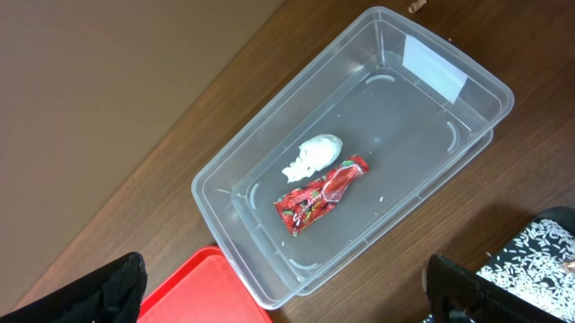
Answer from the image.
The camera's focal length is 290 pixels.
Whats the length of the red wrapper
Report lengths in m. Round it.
About 0.14 meters.
